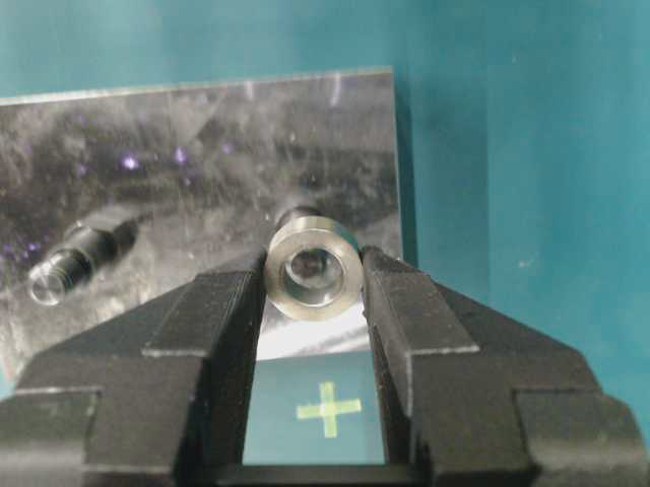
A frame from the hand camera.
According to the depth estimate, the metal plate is 22 cm from the camera.
